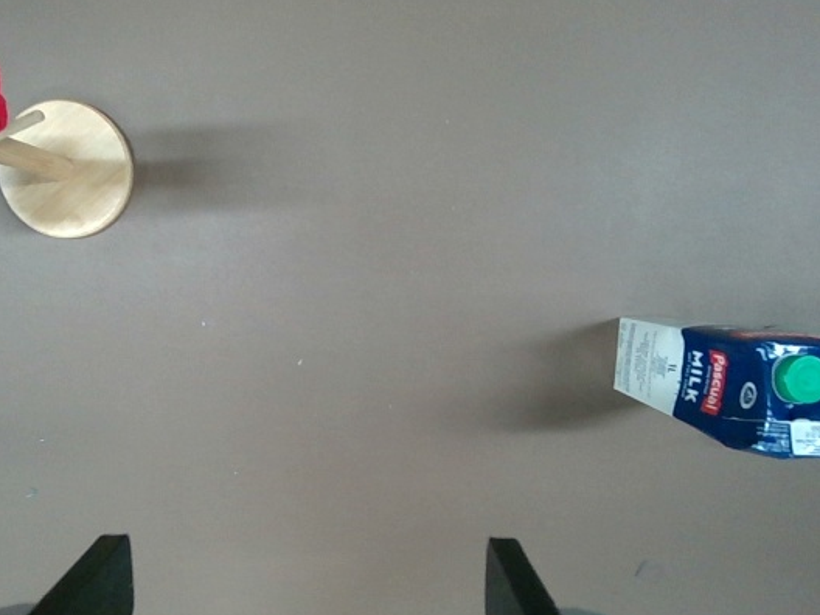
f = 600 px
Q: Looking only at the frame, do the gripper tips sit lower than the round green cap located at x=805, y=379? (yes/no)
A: yes
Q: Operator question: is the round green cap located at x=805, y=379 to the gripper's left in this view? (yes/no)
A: no
